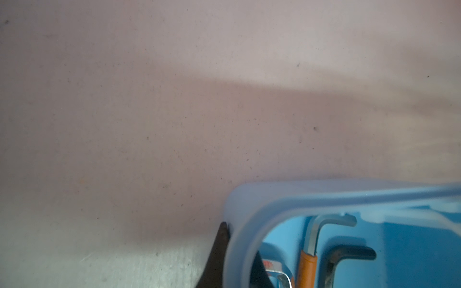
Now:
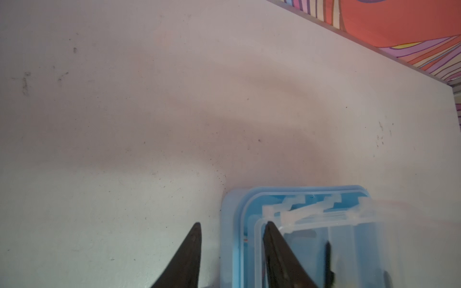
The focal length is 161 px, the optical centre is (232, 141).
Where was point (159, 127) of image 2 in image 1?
[170, 113]
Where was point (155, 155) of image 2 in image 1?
[166, 157]
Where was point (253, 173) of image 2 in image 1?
[307, 177]
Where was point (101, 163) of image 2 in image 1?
[80, 174]
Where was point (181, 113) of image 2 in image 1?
[202, 90]
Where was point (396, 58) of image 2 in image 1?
out of view
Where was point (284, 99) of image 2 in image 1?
[348, 66]
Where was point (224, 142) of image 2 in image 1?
[266, 133]
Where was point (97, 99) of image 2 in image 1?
[64, 67]
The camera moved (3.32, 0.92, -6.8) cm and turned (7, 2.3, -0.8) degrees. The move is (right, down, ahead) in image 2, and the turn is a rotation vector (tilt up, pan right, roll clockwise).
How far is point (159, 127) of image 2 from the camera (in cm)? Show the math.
In image 1: (170, 113)
Lens distortion: small
Corrected for the turn = (170, 113) rotated by (-7, -2.3, 0.8) degrees = (164, 132)
Disparity in x = 164 − 159 = 5 px, too small to triangulate
Depth ≈ 18.1 cm
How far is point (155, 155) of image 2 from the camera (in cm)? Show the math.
In image 1: (166, 157)
Lens distortion: small
Corrected for the turn = (166, 157) rotated by (-7, -2.3, 0.8) degrees = (157, 177)
Disparity in y = 177 − 155 = 22 px
Pixels from centre = 177 − 141 = 36 px
Depth = (focal length × move down − pixels from centre × move ahead) / disparity = (161 × 0.92 − 36 × (-6.8)) / 22 = (148.12 − (-244.8)) / 22 = 392.92 / 22 = 17.9 cm
